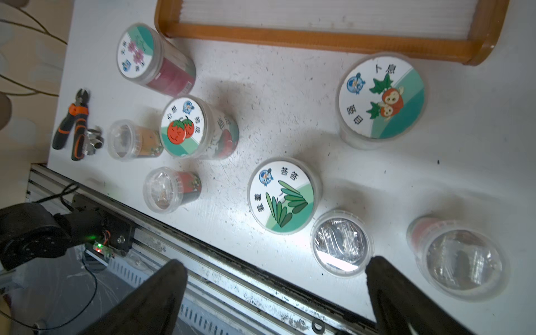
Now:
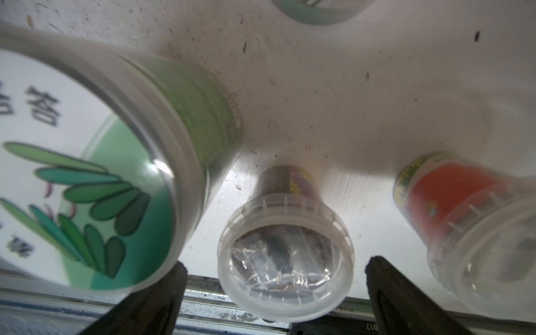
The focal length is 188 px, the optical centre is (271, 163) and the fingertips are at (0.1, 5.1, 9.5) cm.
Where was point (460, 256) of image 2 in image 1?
[423, 251]
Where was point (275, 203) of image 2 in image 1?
[339, 212]
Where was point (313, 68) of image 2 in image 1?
[359, 165]
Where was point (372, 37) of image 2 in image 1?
[387, 156]
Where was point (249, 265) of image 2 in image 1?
[324, 239]
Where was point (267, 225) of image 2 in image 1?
[334, 219]
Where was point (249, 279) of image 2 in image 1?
[322, 246]
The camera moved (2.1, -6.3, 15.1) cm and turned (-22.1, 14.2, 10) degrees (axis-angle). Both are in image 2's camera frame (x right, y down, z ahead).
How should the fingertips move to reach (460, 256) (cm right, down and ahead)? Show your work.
Match in image 1: (423, 251)
Lens distortion: small
With the camera's turn undone = (423, 251) rotated by (22.1, -14.2, -10) degrees = (355, 149)
Parallax in y = 149 - 256 = -107 px
Pixels from centre = 149 - 163 = -14 px
Depth = (focal length · move down - pixels from centre · move ahead) / parallax = (188 · (-6.3) - (-14) · 15.1) / (-107) = (-1184.4 - (-211.4)) / (-107) = -973 / (-107) = 9.1 cm
Right of the camera ≈ 9.1 cm
Down from the camera ≈ 4.2 cm
Offset = (right, down, depth) - fingertips = (9.1, 4.2, 9.1) - (0.1, 5.1, 9.5) = (9.0, -0.9, -0.4) cm
Would the fingertips close on that exact spot? no
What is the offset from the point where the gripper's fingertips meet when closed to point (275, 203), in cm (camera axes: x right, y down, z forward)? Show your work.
Match in image 1: (339, 212)
Lens distortion: small
With the camera's turn undone = (339, 212) rotated by (22.1, -14.2, -10) degrees = (290, 130)
Parallax in y = 130 - 203 = -73 px
Pixels from centre = 130 - 163 = -33 px
Depth = (focal length · move down - pixels from centre · move ahead) / parallax = (188 · (-6.3) - (-33) · 15.1) / (-73) = (-1184.4 - (-498.3)) / (-73) = -686.1 / (-73) = 9.4 cm
Right of the camera ≈ 0.2 cm
Down from the camera ≈ 1.8 cm
Offset = (right, down, depth) - fingertips = (0.2, 1.8, 9.4) - (0.1, 5.1, 9.5) = (0.1, -3.3, -0.1) cm
Would the fingertips close on that exact spot? no
